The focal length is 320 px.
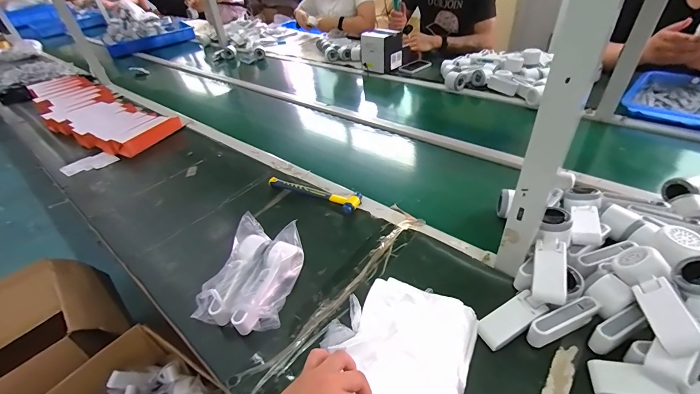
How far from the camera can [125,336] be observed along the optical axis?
880mm

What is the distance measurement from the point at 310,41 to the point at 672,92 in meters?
1.572

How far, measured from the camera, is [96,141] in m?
1.009

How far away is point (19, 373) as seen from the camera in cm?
82.0

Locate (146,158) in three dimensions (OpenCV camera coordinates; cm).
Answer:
(-62.8, -11.7, 99.9)

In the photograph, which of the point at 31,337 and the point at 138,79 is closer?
the point at 31,337

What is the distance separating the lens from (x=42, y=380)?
31.91 inches

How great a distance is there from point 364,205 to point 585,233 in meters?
0.409

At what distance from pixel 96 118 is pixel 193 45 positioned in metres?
1.234

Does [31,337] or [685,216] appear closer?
[685,216]

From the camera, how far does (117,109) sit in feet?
3.924

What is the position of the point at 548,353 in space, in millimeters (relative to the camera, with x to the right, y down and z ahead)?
(274, 216, 448)

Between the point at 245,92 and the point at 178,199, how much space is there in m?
0.855

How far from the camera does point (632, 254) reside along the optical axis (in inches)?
18.60

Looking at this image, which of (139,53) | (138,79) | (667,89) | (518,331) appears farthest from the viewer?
(139,53)

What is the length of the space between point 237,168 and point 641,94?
1205 mm

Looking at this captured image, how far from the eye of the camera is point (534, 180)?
0.432 m

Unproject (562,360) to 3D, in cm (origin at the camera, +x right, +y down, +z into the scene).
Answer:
(28.8, 22.1, 44.0)

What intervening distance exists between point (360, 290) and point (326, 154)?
1380mm

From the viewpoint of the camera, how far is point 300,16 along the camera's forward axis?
1.878 metres

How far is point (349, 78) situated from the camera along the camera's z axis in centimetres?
214.3

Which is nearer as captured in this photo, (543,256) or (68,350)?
(543,256)

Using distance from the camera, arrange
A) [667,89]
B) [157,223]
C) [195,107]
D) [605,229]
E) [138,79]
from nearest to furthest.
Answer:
[605,229]
[157,223]
[667,89]
[195,107]
[138,79]
